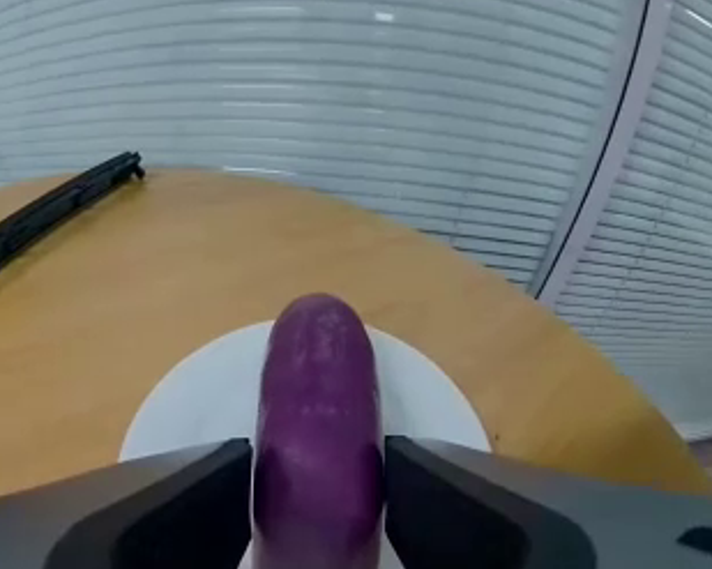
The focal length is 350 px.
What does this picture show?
A gripper's two dark-tipped jaws are around a purple eggplant over a white plate on a wooden table.
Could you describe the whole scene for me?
A purple eggplant sits between the jaws of a gripper, with a round white plate beneath it on a curved, light wooden table. A long black object lies on the left side of the table. Behind the table are pale, closed horizontal blinds, split by an upright frame on the right.
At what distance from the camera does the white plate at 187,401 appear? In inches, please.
6
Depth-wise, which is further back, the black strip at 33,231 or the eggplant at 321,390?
black strip
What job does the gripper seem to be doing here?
Picking up or placing an eggplant at a plate
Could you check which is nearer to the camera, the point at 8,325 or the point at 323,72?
point at 8,325
